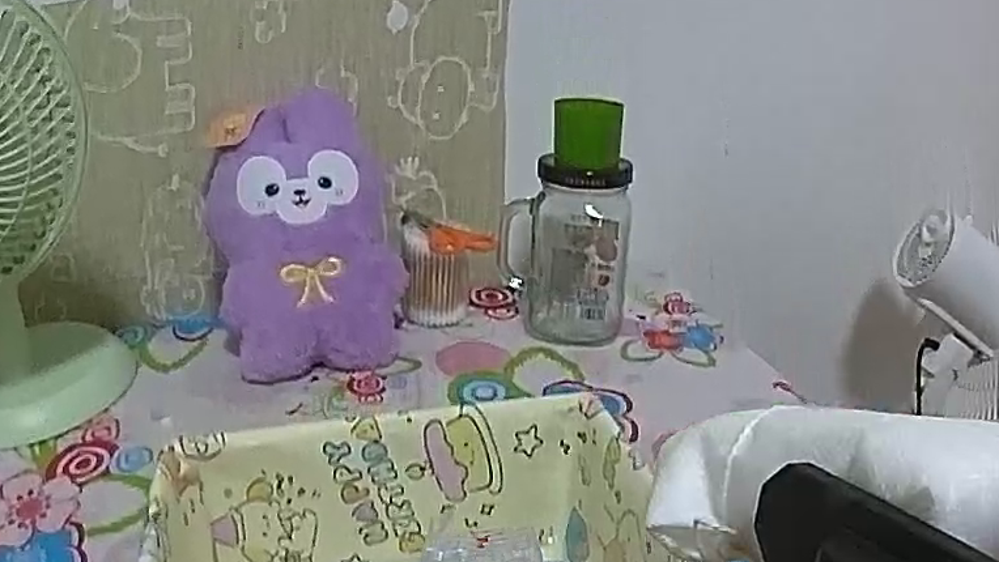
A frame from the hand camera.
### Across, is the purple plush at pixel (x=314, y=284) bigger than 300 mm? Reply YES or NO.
NO

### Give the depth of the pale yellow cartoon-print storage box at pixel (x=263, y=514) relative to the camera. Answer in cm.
34.5 cm from the camera.

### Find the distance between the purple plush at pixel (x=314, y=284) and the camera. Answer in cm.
About 55.6 cm from the camera.

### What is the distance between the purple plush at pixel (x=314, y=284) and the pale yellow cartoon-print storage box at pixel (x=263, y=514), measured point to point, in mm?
Just about 250 mm.

